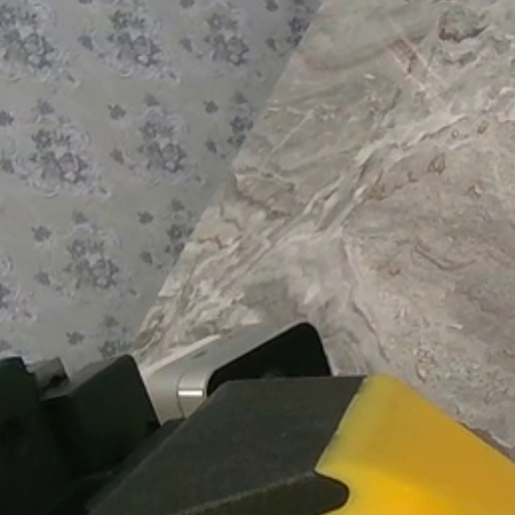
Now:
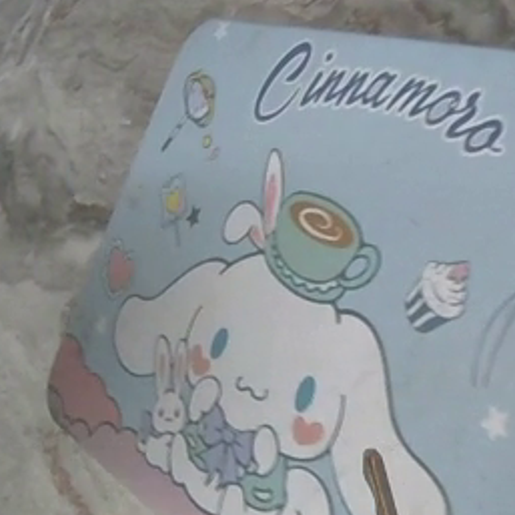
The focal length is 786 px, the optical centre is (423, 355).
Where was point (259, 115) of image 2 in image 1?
moved
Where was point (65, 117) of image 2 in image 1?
[376, 299]
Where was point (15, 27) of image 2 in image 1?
[317, 192]
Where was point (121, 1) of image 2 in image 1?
[456, 202]
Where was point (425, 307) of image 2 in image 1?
out of view
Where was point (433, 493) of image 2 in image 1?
out of view
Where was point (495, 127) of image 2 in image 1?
out of view
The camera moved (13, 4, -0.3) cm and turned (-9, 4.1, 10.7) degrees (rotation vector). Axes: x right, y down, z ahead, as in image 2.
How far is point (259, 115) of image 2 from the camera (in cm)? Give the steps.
In image 1: it moved, so can't triangulate
Depth ≈ 19.8 cm
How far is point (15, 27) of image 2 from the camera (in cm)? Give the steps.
In image 1: (317, 192)
Lens distortion: too large to triangulate
Depth ≈ 50.1 cm
